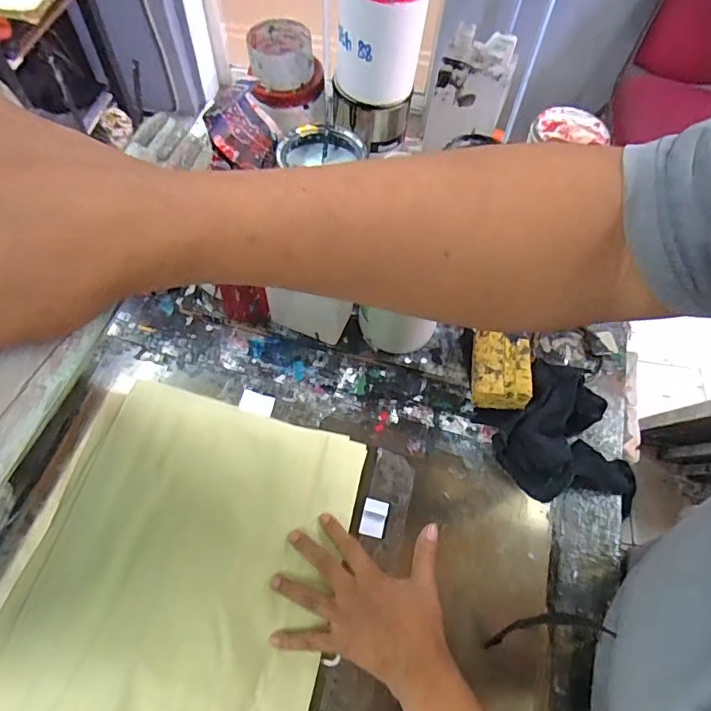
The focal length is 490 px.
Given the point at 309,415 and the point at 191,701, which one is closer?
the point at 191,701

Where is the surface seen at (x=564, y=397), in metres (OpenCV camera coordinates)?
(0.260, 0.053, 0.606)

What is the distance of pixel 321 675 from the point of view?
485 mm

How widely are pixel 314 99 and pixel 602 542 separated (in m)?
0.665

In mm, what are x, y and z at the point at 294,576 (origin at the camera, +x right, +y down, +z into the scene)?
(-65, 237, 522)

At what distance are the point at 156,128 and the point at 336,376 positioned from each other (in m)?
0.419

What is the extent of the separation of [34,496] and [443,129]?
0.705 meters

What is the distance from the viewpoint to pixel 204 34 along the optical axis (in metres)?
1.983

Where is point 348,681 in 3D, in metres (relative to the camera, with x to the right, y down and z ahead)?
(-0.007, 0.326, 0.485)

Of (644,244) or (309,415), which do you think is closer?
(644,244)

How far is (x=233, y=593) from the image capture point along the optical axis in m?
0.507

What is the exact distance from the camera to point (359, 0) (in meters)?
0.538

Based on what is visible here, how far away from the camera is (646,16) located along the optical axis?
1735mm

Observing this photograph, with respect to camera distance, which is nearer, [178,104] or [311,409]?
[311,409]

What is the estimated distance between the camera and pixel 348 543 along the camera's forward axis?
52.8 centimetres

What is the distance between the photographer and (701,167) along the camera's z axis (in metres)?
0.215

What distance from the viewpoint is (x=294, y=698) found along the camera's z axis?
0.465 metres

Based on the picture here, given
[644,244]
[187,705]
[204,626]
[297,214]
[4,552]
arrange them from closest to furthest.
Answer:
[297,214]
[644,244]
[187,705]
[204,626]
[4,552]

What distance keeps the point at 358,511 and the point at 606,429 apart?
0.341 meters

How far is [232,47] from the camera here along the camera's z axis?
2061 millimetres

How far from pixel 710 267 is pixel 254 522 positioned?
48.2cm

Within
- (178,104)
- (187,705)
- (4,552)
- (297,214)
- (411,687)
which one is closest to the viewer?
(297,214)

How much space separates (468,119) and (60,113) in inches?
59.67
